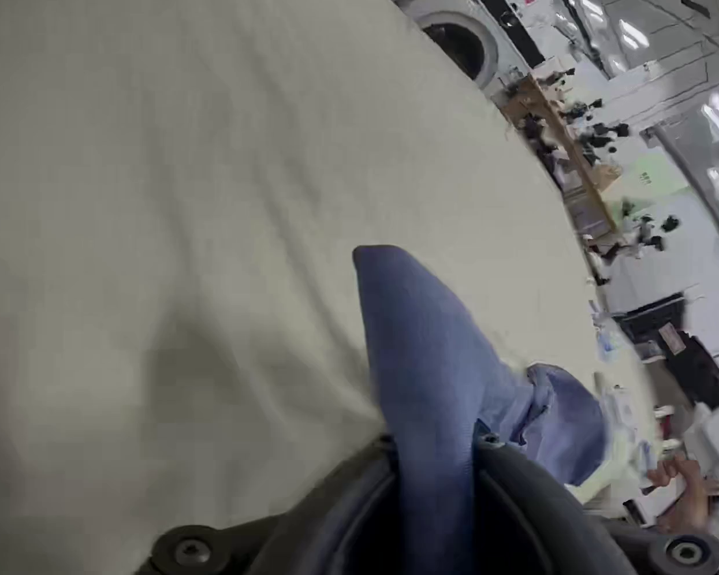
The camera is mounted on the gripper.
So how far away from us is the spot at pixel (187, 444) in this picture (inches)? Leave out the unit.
5.1
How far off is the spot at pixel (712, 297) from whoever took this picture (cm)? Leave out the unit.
288.9
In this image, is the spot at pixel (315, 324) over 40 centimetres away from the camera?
No
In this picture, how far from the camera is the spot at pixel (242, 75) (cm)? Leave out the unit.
22.5
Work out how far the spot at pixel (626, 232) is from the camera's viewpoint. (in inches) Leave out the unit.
124.2
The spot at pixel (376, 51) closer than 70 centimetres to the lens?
Yes
